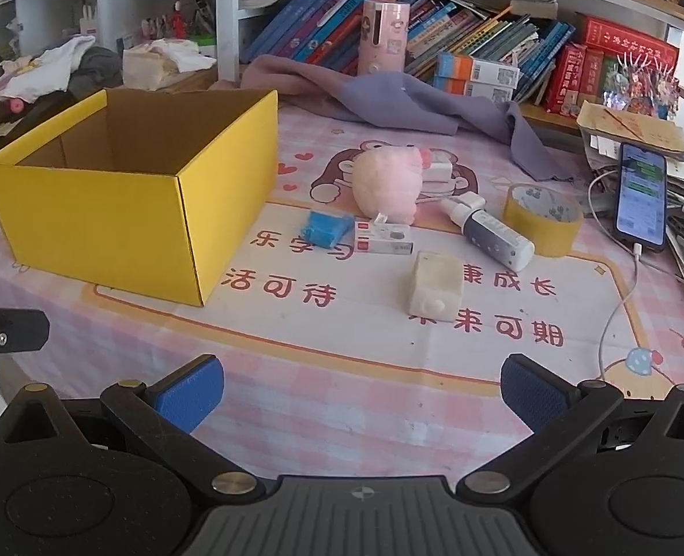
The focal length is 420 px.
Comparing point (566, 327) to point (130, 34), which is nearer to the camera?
point (566, 327)

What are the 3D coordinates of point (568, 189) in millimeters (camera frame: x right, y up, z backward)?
(329, 126, -554)

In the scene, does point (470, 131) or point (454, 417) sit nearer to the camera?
point (454, 417)

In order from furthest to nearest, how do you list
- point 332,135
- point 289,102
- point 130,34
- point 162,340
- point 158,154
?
point 130,34 > point 289,102 > point 332,135 > point 158,154 > point 162,340

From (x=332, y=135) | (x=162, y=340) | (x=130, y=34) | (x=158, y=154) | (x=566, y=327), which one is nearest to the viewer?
(x=162, y=340)

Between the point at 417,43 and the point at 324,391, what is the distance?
0.699m

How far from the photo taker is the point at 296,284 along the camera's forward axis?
370mm

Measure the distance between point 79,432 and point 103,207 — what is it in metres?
0.279

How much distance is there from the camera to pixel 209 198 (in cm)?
32.4

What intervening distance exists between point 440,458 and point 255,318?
177mm

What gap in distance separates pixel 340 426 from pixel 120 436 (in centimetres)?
23.1

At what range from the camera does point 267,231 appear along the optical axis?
0.431 m

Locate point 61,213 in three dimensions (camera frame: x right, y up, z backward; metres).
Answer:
(-0.241, 0.051, -0.310)

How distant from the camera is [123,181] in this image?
273 millimetres

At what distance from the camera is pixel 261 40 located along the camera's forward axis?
79.5cm

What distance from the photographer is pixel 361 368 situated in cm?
30.5

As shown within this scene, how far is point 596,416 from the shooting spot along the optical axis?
0.231 ft

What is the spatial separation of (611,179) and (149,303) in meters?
0.573

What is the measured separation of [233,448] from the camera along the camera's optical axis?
0.369m

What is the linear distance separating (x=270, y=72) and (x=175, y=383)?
713 mm

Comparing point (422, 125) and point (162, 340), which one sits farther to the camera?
point (422, 125)

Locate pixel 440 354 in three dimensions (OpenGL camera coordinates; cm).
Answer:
(7.5, -5.9, -31.9)

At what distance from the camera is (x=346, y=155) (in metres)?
0.581
